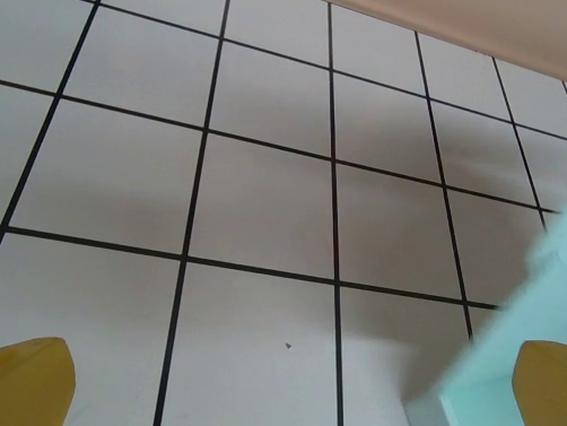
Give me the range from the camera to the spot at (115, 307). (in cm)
24.4 cm

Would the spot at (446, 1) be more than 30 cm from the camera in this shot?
yes

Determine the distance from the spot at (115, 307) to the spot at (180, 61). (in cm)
19.7 cm

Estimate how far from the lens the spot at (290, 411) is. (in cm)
24.8 cm

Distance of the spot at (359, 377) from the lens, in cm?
26.9 cm

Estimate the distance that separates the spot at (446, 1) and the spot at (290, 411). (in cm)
44.2 cm

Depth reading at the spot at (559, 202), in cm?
40.8 cm

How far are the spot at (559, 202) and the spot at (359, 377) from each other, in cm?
27.4 cm

